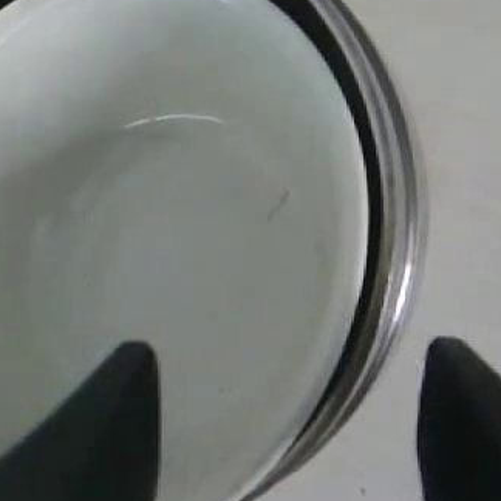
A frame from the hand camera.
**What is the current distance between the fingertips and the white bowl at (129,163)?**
The white bowl is located 12.1 centimeters from the end effector's fingertips.

